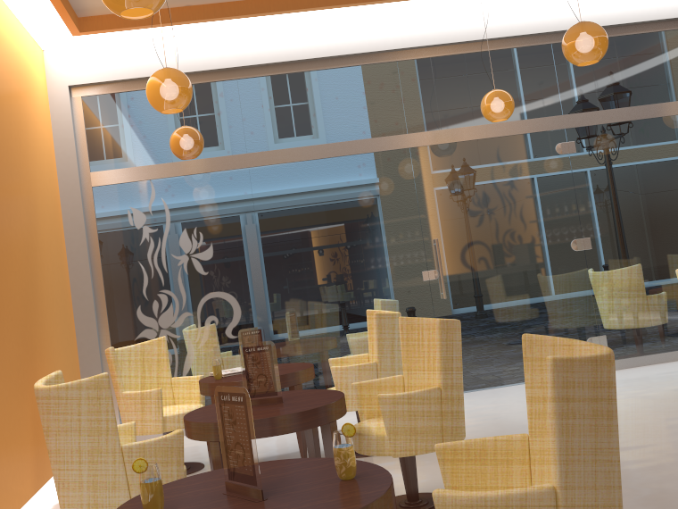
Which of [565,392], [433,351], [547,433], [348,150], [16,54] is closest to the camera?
[565,392]

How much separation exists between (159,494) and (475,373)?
19.6 feet

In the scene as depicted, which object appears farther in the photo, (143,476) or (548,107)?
(548,107)

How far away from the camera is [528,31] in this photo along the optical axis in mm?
8147

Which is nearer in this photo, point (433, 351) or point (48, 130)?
point (433, 351)

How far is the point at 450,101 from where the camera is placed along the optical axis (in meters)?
8.09

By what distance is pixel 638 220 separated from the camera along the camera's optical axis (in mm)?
8287

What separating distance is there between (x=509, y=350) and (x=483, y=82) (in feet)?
8.96

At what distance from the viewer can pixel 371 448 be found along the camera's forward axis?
4.22 metres

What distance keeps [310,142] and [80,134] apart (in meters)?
2.26

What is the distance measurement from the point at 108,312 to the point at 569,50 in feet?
15.7

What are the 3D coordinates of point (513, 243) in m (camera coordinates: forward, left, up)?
(8.11, -1.76, 0.12)

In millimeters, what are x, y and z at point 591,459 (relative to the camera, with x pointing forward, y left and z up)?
(2202, -681, -554)

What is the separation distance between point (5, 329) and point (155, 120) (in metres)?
3.12

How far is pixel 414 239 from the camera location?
7979 mm

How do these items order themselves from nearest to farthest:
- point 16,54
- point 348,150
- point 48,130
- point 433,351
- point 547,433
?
1. point 547,433
2. point 433,351
3. point 16,54
4. point 48,130
5. point 348,150

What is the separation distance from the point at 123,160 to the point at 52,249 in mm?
1246

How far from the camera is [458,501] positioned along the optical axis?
219 centimetres

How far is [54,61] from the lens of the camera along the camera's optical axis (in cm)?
752

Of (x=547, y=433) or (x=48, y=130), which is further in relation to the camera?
(x=48, y=130)

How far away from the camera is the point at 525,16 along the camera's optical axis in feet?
26.7

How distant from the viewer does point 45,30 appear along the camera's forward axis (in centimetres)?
701

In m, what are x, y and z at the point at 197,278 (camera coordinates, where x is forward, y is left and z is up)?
(7.68, 1.38, -0.23)
